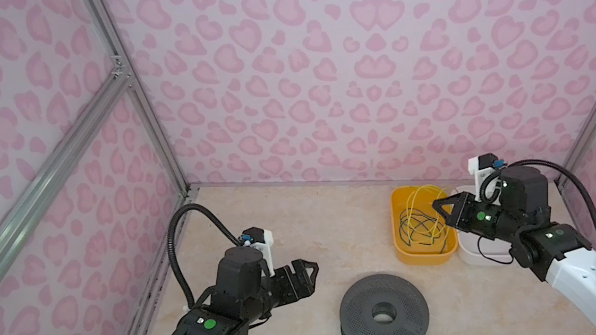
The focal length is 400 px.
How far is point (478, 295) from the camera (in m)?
0.990
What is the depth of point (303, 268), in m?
0.695
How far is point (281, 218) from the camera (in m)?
1.156
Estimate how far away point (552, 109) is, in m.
1.072
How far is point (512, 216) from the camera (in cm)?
64.8
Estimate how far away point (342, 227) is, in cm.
113.0
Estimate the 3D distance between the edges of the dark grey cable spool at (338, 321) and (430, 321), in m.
0.203
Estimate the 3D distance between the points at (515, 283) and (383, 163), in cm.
50.6
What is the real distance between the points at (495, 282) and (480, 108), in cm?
46.6
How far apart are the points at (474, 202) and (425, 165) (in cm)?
53.3
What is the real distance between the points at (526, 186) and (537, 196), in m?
0.028
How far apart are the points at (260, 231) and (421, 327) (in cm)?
41.1
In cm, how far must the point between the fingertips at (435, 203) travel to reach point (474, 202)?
10.4
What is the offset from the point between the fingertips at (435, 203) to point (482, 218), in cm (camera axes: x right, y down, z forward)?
5.7, 3.1, -11.4
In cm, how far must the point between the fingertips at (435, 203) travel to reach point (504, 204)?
18.0
